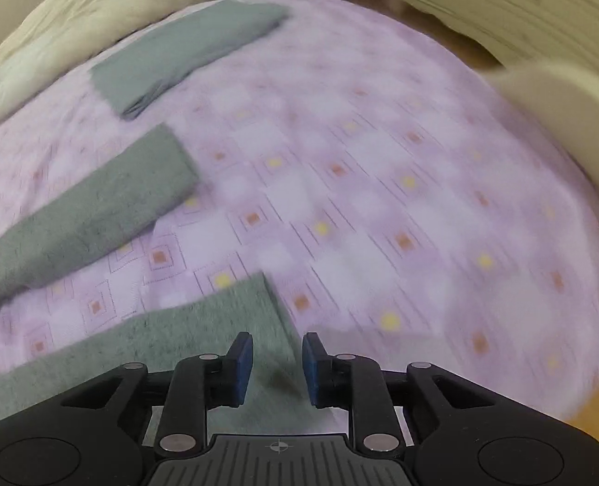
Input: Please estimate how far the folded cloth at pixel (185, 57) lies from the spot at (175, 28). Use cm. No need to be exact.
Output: 15 cm
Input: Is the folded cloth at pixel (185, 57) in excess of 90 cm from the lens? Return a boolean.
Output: false
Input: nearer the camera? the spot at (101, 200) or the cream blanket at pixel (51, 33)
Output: the spot at (101, 200)
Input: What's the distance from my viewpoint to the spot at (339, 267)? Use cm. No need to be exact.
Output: 23 cm
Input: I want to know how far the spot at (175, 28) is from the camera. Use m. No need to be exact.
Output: 0.51 m
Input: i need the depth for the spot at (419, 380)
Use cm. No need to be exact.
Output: 8 cm
